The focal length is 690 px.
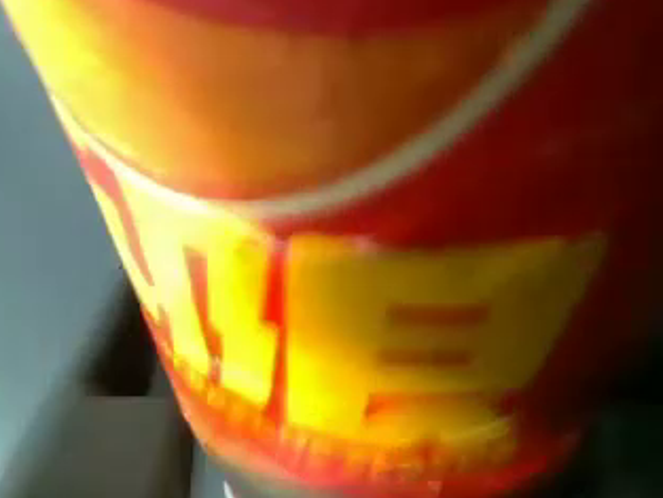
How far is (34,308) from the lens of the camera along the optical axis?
0.207m

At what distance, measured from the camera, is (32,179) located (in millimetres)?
235

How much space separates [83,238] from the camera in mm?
220

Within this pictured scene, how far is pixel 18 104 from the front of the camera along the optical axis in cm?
25.5

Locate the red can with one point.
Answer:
[352,232]

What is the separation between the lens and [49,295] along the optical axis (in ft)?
0.688

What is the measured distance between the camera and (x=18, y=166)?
0.238 metres

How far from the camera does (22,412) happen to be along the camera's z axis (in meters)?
0.190

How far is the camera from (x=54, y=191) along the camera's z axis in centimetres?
23.1
